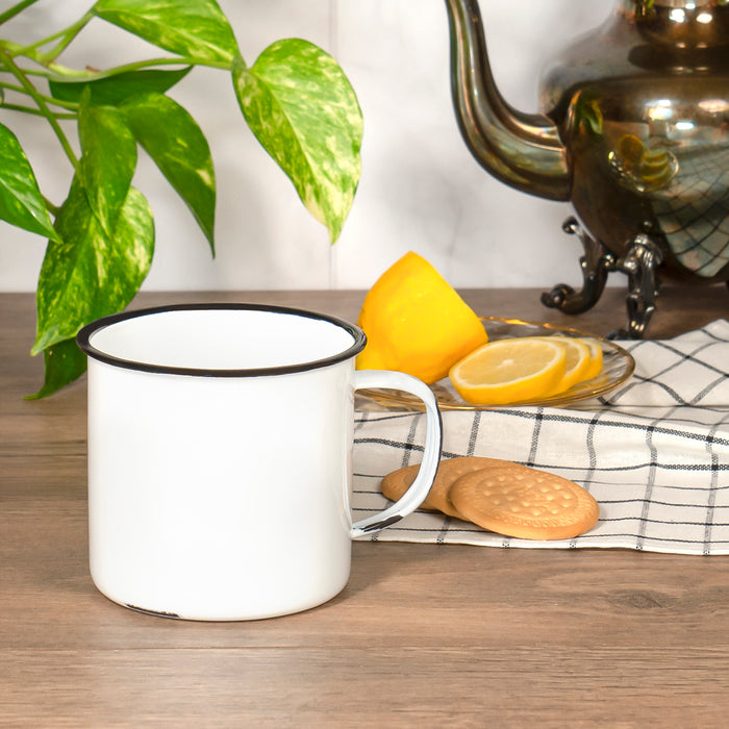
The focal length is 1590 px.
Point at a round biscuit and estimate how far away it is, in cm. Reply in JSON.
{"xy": [525, 503], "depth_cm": 54.9}
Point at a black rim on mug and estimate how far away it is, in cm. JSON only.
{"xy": [220, 372], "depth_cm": 46.5}
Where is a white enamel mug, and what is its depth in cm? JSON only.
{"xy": [230, 457], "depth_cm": 47.3}
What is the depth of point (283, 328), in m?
0.526
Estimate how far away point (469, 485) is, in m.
0.557
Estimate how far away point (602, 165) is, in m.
0.742
